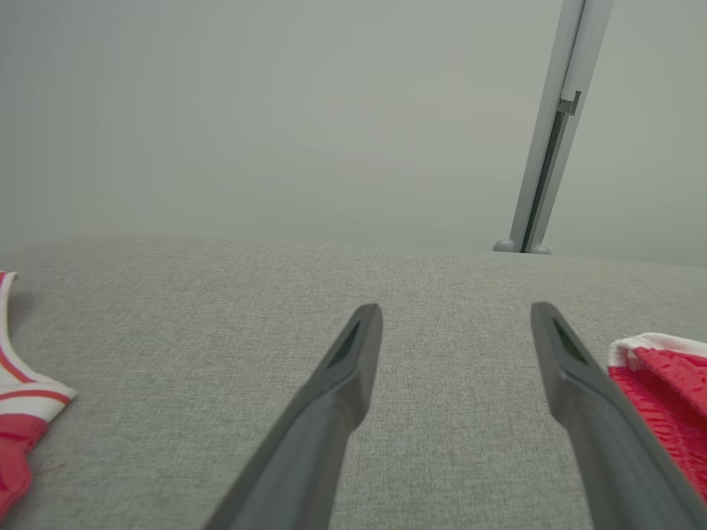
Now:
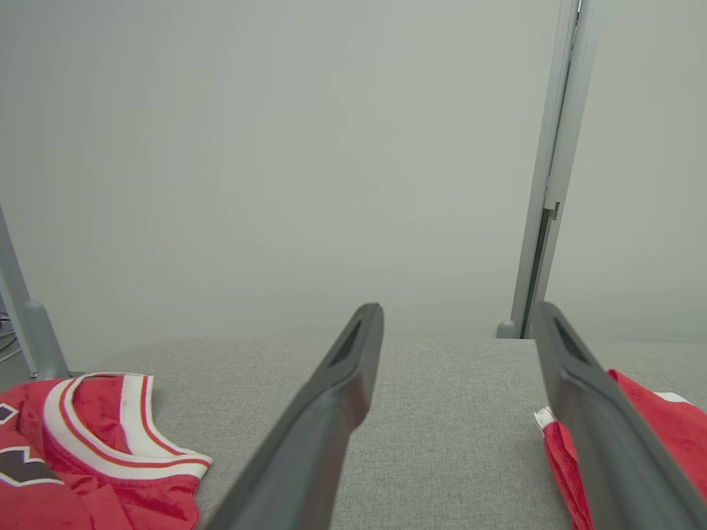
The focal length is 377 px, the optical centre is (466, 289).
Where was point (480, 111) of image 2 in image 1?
out of view
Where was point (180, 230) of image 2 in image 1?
[106, 110]
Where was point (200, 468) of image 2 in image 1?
[52, 405]
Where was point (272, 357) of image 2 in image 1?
[201, 258]
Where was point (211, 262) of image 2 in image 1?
[149, 154]
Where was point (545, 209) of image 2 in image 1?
[561, 101]
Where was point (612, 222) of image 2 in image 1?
[640, 123]
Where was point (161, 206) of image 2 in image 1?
[79, 78]
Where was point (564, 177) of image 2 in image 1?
[589, 60]
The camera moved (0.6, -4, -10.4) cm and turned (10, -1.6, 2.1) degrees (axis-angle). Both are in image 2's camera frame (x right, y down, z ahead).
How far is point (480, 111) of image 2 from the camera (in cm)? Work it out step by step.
Match in image 1: out of view, so can't triangulate
Depth by eye ≈ 65.4 cm
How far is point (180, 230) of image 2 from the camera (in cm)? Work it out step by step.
Match in image 1: (106, 110)
Lens distortion: too large to triangulate
Depth by eye ≈ 67.8 cm
